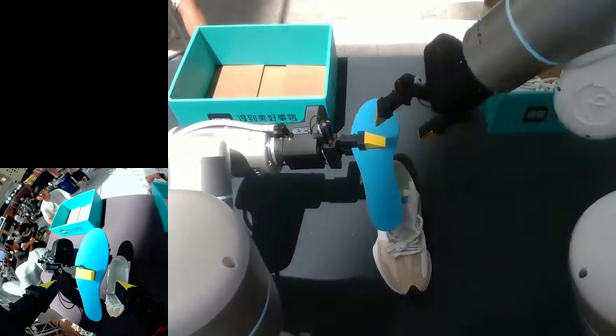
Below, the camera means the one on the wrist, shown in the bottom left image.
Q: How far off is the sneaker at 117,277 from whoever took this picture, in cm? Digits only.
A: 29.1
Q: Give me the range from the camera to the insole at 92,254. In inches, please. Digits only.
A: 7.0
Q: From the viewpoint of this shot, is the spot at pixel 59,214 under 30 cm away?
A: No.
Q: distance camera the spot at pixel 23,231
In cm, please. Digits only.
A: 212.9
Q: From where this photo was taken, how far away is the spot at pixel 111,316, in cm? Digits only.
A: 30.5
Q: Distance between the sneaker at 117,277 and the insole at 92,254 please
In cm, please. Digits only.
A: 18.8
